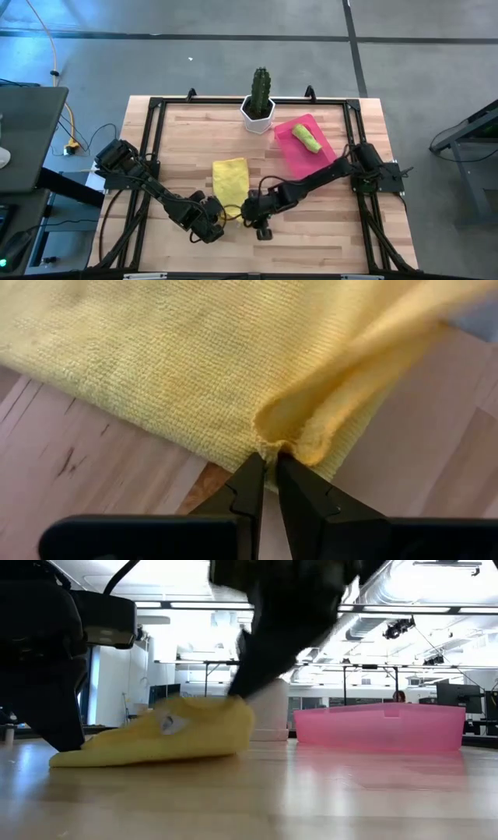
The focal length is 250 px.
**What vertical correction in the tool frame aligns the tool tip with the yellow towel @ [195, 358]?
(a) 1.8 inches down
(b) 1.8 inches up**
b

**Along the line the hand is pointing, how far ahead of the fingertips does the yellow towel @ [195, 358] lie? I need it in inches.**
0.4 inches

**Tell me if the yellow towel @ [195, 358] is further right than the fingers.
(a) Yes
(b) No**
b

